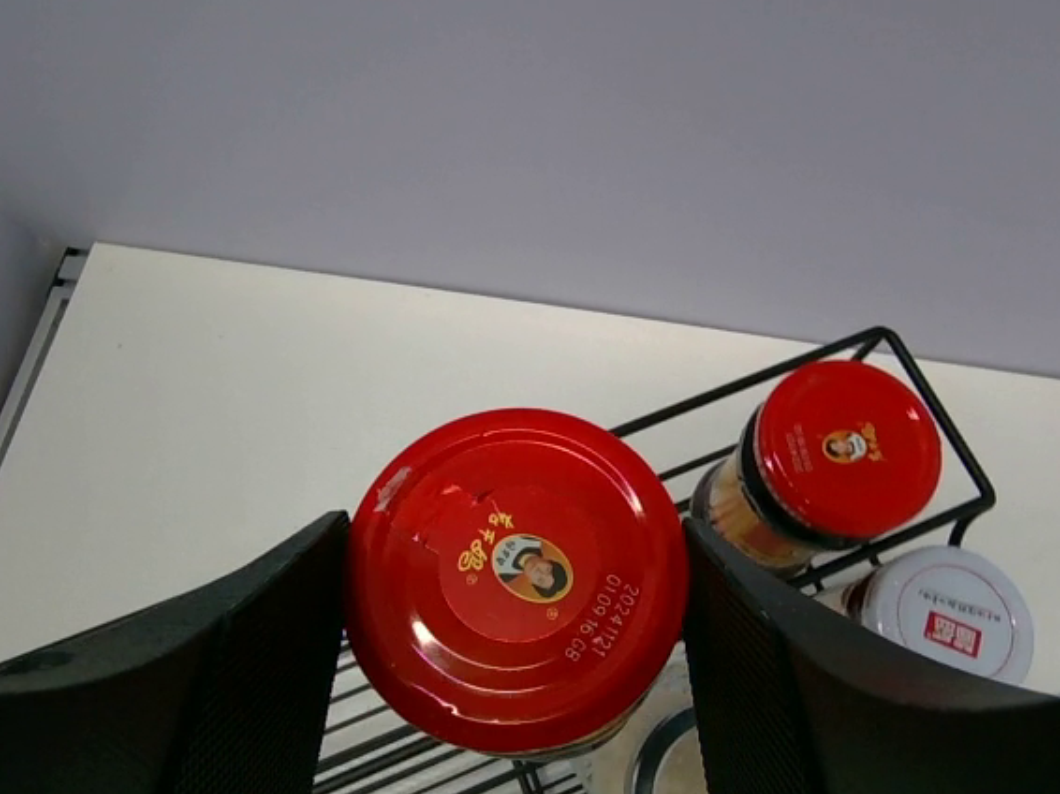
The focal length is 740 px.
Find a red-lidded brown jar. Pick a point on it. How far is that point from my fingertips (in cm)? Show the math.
Where the fingertips would meet: pixel (515, 528), depth ~ 14.9 cm
Red-lidded brown jar: pixel (836, 465), depth ~ 25.5 cm
Forward = object depth - fingertip depth = 25.5 - 14.9 = 10.6 cm
Right of the fingertips ~ 10.8 cm
Down from the fingertips ~ -0.9 cm
Total distance = sqrt(forward**2 + right**2 + down**2) = sqrt(10.6**2 + 10.8**2 + (-0.9)**2) = 15.2 cm
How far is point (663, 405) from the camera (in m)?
0.55
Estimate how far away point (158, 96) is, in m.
0.43
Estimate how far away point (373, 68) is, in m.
0.38
